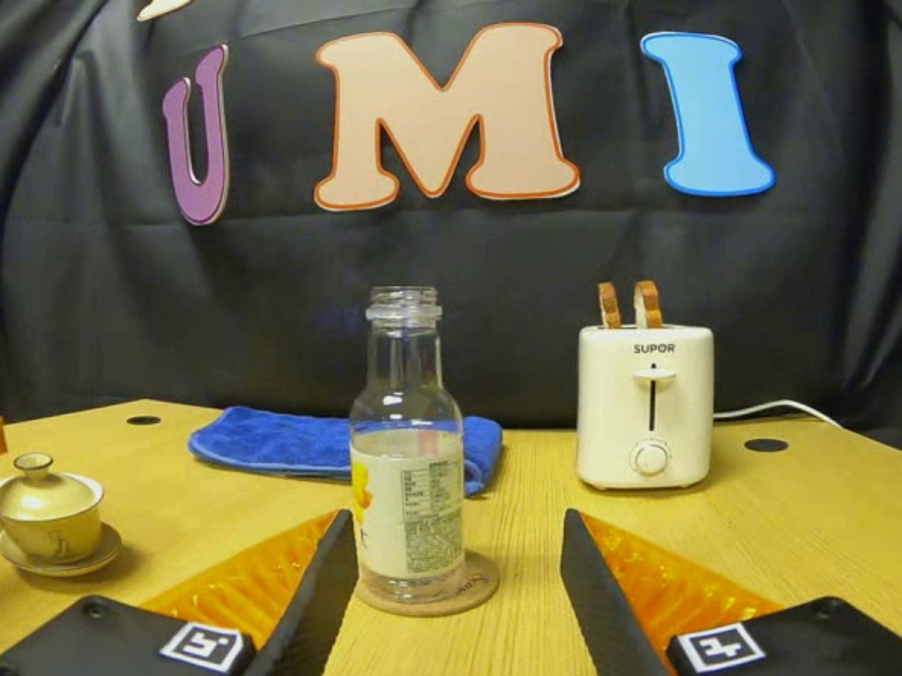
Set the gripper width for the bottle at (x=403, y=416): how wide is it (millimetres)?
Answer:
~55 millimetres.
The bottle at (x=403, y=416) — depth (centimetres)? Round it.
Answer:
~23 centimetres.
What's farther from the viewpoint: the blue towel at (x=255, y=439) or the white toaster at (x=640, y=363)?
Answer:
The blue towel.
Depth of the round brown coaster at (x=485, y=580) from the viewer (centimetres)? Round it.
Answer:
~25 centimetres.
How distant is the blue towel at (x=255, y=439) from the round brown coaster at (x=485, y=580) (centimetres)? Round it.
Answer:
~34 centimetres.
